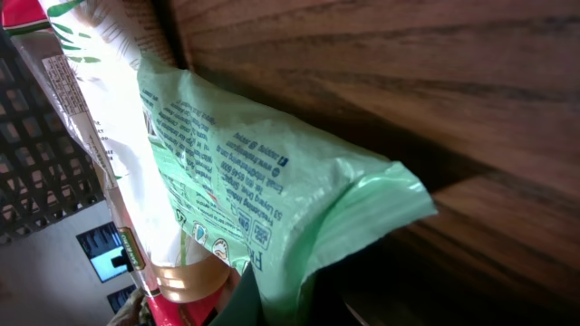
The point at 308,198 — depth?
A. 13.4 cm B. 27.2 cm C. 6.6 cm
C
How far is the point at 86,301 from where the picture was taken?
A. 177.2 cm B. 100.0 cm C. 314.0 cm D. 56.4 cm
C
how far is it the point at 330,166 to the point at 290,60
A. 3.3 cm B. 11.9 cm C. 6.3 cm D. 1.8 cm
A
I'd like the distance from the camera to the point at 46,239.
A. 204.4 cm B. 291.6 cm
B
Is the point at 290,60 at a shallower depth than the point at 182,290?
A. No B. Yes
B
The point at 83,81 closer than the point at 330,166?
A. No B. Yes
A
